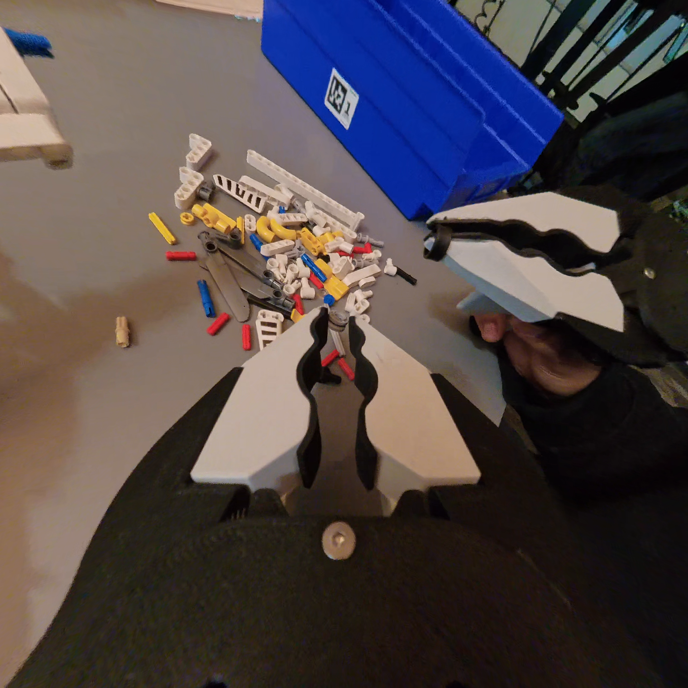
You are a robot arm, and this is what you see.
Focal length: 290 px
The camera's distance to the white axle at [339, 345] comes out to 7 inches.
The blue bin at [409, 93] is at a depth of 9 inches.
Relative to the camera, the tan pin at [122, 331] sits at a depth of 5 inches.
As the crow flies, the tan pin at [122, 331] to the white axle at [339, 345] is 4 inches.
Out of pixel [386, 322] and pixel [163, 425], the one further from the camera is pixel [386, 322].
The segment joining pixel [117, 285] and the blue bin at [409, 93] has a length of 10 inches.
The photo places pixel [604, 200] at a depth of 6 inches.
